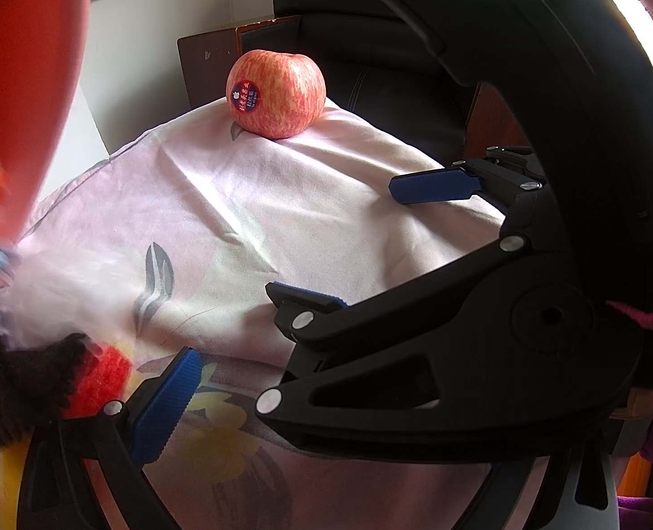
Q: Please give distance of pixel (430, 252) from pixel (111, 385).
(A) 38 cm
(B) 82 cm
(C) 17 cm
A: C
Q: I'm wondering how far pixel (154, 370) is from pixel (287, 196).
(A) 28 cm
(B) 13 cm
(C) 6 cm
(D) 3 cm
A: B
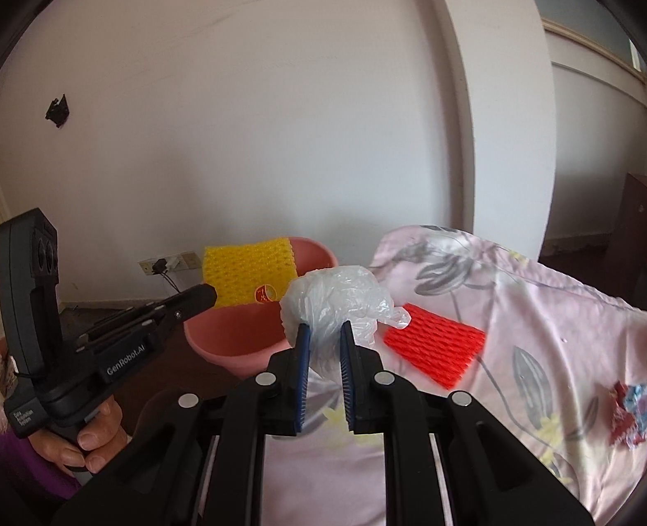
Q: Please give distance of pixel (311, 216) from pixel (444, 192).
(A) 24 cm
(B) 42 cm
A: B
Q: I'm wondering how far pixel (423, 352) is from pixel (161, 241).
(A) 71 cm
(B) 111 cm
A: B
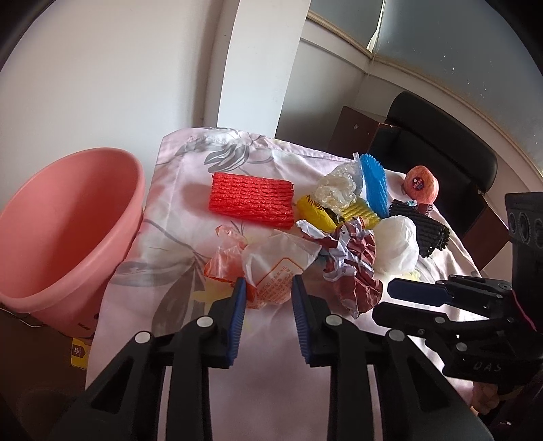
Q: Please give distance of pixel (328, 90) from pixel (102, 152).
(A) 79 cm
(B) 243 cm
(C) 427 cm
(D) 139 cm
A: D
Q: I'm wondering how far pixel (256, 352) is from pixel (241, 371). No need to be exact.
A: 2 cm
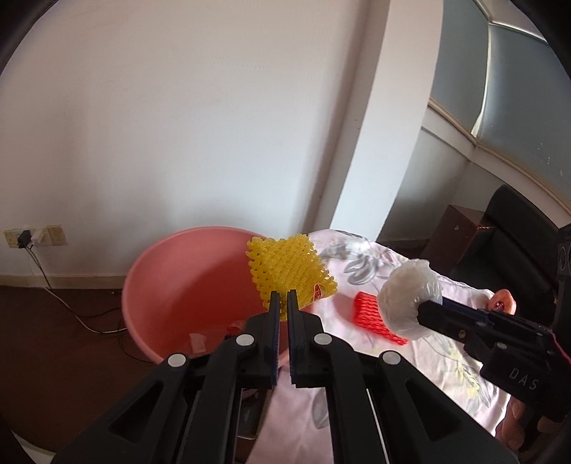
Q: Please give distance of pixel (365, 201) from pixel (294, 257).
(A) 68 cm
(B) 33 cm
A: A
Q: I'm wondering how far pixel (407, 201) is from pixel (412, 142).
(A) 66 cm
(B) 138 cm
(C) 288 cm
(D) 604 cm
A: A
